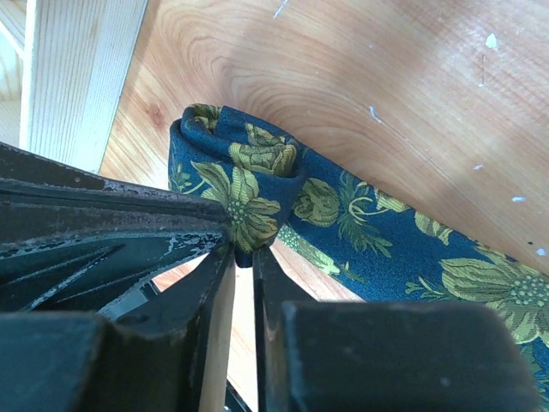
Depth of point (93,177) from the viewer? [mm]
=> 100 millimeters
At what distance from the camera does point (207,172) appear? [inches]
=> 5.1 inches
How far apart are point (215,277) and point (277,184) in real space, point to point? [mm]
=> 39 millimeters
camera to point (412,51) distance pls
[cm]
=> 11.9 centimeters
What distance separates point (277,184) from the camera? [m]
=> 0.125 meters
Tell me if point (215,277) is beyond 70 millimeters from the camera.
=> Yep
